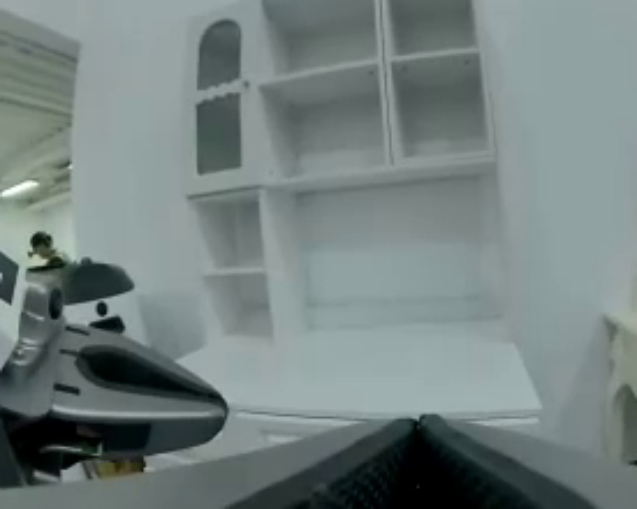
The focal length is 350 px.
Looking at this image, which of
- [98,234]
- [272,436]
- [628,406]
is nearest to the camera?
[272,436]

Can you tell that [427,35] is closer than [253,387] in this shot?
No

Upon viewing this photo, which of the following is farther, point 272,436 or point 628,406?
point 628,406

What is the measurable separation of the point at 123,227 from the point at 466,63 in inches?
70.76

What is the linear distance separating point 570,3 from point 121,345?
1.627 metres

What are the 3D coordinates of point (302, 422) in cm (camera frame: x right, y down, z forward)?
(-4.5, 35.3, 71.8)

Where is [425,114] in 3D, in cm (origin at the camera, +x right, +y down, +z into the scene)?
(37.1, -51.7, 117.9)

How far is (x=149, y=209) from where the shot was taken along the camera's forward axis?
1.762m

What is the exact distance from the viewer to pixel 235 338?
1.352 metres

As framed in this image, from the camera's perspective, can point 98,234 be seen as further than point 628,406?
Yes

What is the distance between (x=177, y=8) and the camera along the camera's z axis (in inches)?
65.60

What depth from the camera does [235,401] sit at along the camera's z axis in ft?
2.632

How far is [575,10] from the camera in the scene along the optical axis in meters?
0.917

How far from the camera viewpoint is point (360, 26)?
126.0cm

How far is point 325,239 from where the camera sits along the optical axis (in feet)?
4.482

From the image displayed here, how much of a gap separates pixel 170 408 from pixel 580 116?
1.390 metres

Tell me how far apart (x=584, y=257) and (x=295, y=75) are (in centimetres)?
119.7

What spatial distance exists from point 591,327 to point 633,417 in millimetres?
427

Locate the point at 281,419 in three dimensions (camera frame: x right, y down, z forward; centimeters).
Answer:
(-9.1, 35.7, 74.1)

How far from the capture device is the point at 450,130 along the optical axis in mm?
1147

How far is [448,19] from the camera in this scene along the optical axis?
1114 millimetres

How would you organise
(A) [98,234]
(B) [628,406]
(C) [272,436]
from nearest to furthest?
(C) [272,436]
(B) [628,406]
(A) [98,234]

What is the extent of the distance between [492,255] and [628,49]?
0.986 m
